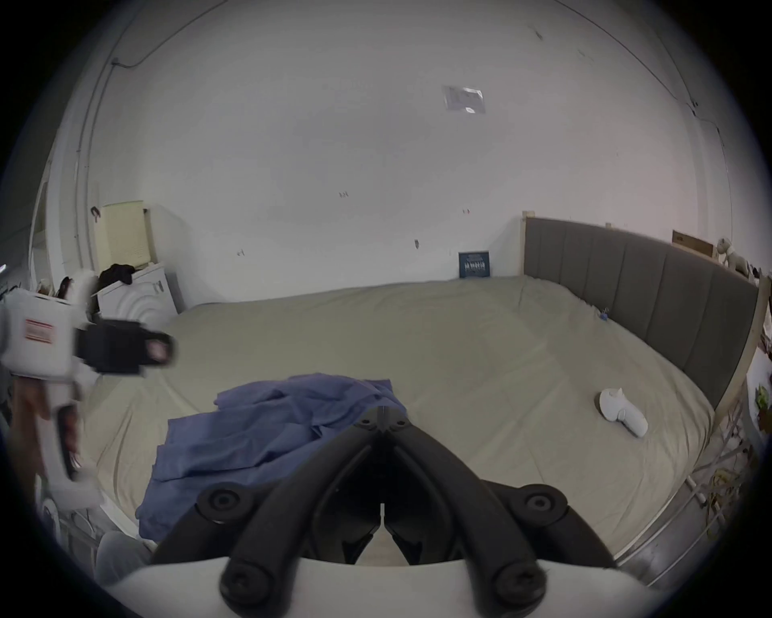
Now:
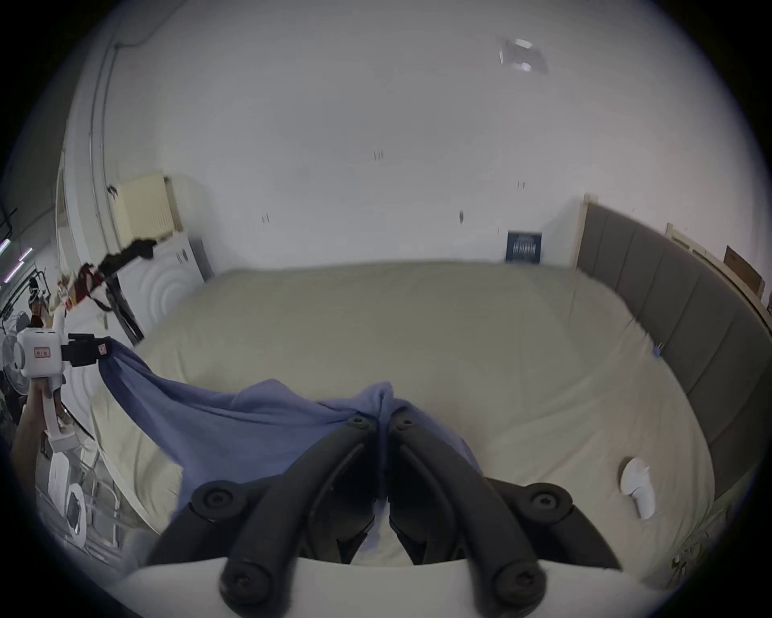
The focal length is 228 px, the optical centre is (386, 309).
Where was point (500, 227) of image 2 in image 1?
[451, 249]
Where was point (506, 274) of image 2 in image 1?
[460, 287]
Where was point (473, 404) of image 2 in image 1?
[445, 373]
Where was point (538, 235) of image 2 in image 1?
[486, 253]
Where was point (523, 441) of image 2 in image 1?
[496, 393]
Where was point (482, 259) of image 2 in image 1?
[438, 279]
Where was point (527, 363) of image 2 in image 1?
[486, 341]
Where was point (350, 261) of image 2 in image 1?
[319, 291]
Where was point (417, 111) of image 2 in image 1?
[377, 154]
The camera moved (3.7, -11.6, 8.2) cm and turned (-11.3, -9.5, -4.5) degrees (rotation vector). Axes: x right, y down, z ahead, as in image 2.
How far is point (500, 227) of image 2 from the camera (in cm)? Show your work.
In image 1: (451, 249)
Lens distortion: too large to triangulate
Depth by eye ≈ 88.7 cm
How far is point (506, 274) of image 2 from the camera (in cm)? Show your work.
In image 1: (460, 287)
Lens distortion: too large to triangulate
Depth by eye ≈ 78.5 cm
